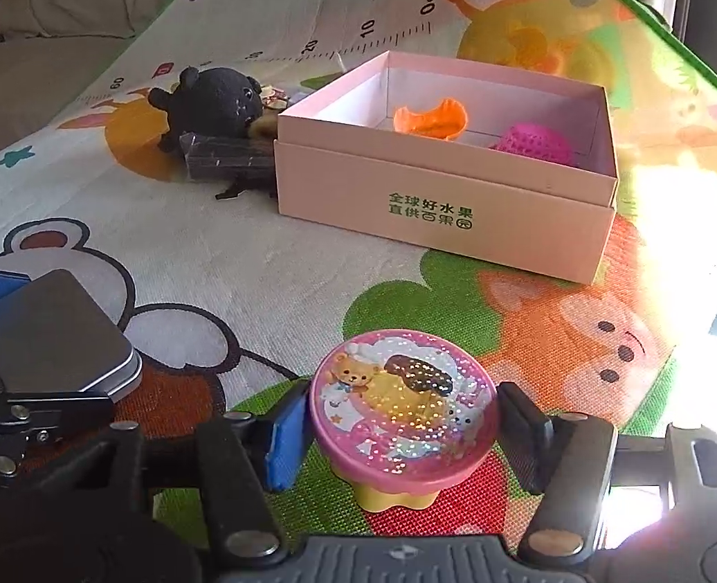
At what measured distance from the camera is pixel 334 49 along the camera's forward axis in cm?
67.3

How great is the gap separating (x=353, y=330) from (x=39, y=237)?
0.239m

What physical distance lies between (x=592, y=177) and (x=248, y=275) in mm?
192

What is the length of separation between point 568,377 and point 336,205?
0.546ft

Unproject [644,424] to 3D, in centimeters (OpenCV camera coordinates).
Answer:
(12.5, 6.0, 19.8)

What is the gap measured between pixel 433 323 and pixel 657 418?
11.9 centimetres

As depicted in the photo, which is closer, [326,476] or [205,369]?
[326,476]

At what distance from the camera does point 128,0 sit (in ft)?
4.267

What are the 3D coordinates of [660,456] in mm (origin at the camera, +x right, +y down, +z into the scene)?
(54, 31, 79)

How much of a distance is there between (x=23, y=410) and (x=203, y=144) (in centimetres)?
24.7

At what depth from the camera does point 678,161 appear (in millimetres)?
379

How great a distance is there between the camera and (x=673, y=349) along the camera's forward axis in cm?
23.3

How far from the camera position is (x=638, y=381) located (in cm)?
21.9

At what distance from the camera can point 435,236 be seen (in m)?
0.296

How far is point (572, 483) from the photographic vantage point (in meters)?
0.071

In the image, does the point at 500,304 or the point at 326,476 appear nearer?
the point at 326,476

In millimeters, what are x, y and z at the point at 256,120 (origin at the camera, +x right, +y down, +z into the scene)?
(-77, -126, 366)

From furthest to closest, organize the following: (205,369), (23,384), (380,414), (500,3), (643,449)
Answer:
1. (500,3)
2. (205,369)
3. (23,384)
4. (380,414)
5. (643,449)

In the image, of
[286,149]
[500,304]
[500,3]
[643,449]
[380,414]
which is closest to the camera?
[643,449]

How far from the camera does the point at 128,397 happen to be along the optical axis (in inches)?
8.46

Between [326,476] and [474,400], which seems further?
[326,476]

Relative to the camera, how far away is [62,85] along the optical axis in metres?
0.963

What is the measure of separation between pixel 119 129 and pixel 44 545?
0.480m
